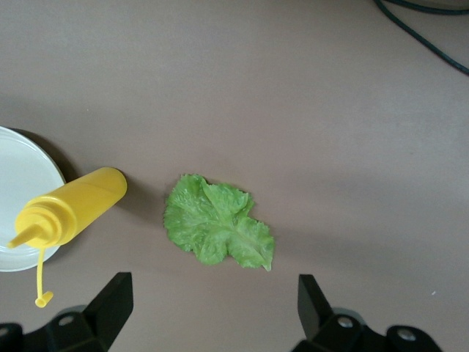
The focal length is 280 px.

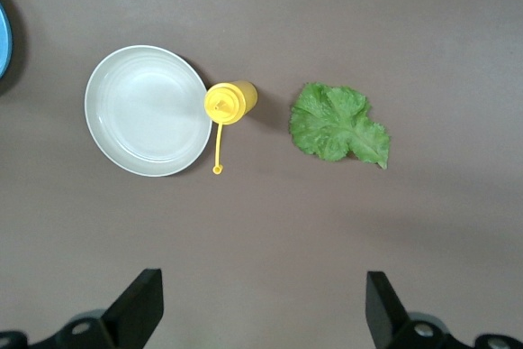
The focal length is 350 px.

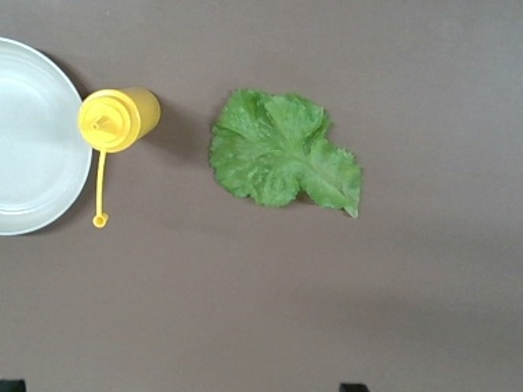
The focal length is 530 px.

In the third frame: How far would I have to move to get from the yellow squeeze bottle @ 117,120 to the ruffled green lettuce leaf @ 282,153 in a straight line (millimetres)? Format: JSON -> {"estimate_mm": 193}
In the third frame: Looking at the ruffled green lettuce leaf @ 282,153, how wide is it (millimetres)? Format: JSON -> {"estimate_mm": 144}
